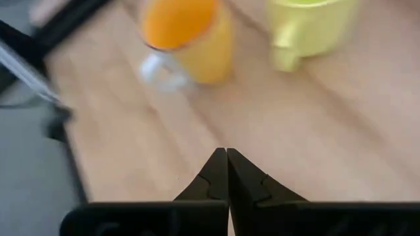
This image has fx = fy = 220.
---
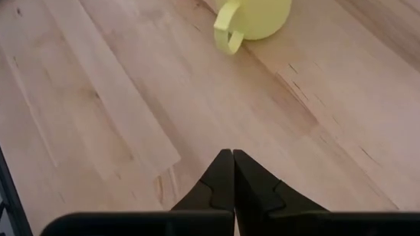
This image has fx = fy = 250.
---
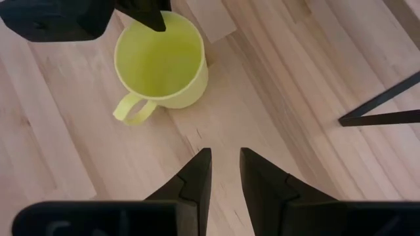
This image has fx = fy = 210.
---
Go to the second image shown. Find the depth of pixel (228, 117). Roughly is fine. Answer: Estimated at 28 cm.
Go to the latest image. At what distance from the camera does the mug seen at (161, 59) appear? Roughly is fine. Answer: Estimated at 28 cm.
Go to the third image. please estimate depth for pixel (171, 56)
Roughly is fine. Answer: I'd say 29 cm.
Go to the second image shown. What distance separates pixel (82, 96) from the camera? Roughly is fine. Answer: Estimated at 33 cm.
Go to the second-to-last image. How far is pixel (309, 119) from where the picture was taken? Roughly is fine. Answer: Roughly 26 cm from the viewpoint.
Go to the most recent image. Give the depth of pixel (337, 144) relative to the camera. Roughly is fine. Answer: Pixel (337, 144) sits about 27 cm away.
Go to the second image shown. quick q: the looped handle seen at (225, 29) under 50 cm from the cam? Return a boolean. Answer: true
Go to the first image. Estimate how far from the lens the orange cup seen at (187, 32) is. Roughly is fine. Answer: 25 cm from the camera.
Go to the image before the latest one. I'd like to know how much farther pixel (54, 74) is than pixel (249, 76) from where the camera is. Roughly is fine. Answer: By about 6 cm.
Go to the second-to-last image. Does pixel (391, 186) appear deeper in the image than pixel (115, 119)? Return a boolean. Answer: false
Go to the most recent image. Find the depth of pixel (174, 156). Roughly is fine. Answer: About 28 cm from the camera.
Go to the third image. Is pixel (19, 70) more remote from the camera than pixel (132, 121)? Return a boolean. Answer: true
